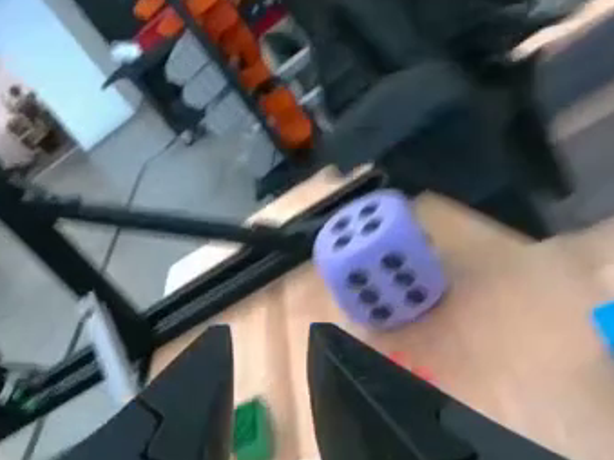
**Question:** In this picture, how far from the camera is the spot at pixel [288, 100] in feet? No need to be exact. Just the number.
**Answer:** 8

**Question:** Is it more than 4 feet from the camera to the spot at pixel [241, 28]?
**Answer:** yes

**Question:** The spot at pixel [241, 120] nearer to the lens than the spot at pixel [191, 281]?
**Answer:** no

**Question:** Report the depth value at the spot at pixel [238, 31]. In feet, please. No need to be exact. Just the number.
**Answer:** 8

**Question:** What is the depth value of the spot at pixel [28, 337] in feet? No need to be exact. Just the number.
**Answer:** 11

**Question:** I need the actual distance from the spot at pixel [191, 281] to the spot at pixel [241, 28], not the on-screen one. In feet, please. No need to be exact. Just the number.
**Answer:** 6

